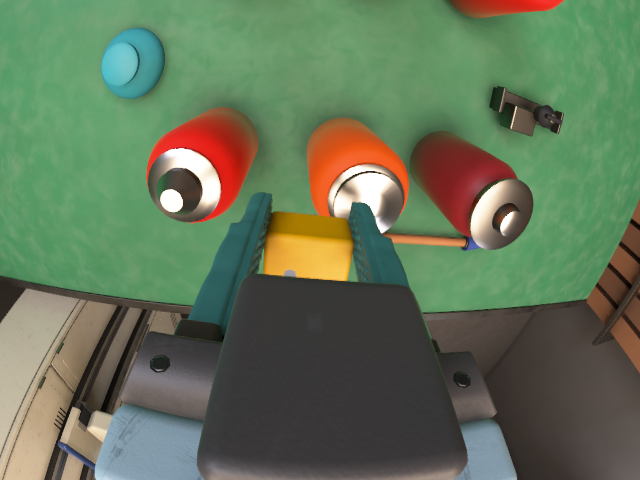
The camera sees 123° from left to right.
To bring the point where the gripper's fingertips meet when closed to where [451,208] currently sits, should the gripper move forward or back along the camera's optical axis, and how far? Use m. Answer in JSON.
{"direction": "forward", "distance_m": 0.136}

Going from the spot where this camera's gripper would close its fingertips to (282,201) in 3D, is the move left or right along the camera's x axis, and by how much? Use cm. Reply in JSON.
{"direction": "left", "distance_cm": 5.2}

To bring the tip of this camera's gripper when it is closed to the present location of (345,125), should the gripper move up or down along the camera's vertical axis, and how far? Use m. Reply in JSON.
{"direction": "up", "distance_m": 0.116}

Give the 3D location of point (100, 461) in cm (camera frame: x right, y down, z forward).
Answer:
(-3.8, 3.8, 3.1)

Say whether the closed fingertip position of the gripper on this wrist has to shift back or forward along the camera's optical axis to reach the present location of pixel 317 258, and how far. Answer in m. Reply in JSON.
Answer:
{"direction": "back", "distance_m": 0.022}

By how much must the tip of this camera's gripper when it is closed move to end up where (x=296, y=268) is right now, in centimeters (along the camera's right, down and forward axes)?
(-0.6, 3.1, -2.0)

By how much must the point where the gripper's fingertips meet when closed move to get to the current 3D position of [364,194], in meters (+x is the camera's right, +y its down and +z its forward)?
(0.043, -0.022, 0.080)

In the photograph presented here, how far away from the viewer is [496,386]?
221.7cm

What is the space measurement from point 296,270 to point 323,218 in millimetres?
33

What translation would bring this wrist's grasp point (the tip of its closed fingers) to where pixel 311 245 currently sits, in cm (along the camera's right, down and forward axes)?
(0.1, 1.9, -2.6)

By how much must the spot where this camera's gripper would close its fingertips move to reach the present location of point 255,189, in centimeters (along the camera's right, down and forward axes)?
(-9.1, -5.9, 26.7)

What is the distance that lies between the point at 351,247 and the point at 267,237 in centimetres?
4.0

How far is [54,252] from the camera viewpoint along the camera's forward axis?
0.46 metres

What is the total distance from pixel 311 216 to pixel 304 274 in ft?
0.11

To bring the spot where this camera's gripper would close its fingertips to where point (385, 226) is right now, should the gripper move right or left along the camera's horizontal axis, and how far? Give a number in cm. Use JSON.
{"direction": "right", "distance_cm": 6.5}

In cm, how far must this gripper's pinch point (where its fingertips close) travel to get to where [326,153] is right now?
12.4

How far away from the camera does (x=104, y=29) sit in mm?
272

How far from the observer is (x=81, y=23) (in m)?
0.26

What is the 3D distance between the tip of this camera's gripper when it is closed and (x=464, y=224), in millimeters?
208

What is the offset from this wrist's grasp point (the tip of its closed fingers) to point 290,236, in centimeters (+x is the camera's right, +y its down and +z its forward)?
(-0.9, 1.5, -2.7)
